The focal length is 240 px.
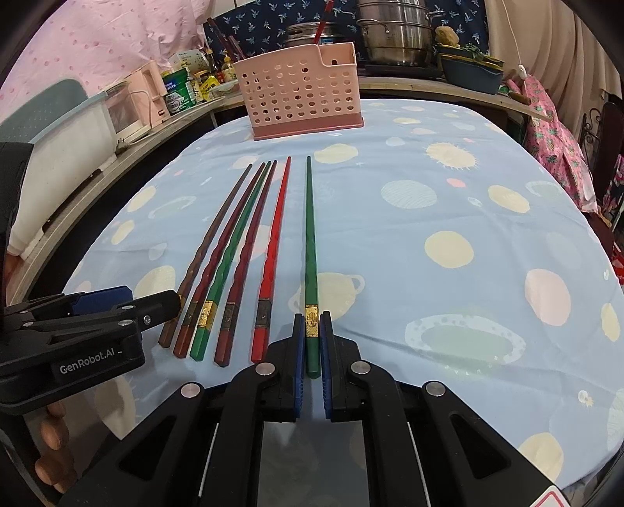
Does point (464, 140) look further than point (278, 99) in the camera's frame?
No

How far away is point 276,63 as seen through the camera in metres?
0.259

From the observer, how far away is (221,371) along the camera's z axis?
0.386ft

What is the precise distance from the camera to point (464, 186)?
0.189m

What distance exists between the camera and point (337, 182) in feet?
0.726

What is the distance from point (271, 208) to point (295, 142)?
16.1 centimetres

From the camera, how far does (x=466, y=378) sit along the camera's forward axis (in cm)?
9.1

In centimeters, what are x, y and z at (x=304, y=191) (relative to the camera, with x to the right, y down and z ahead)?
(-0.9, -6.6, 22.0)

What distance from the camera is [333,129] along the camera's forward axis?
13.17 inches

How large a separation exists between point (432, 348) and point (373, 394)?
0.207 feet

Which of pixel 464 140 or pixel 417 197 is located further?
pixel 464 140

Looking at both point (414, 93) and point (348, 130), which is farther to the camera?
point (414, 93)

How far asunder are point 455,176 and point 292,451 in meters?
0.256

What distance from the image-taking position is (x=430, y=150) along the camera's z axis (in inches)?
9.56

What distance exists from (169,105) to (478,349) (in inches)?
42.88

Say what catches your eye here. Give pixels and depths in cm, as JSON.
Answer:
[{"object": "outer green chopstick", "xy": [310, 241], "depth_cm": 17.1}, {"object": "side counter", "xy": [154, 137], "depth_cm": 39.6}]

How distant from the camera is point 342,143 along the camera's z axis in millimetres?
284

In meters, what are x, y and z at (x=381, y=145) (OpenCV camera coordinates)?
(0.084, -0.144, 0.266)
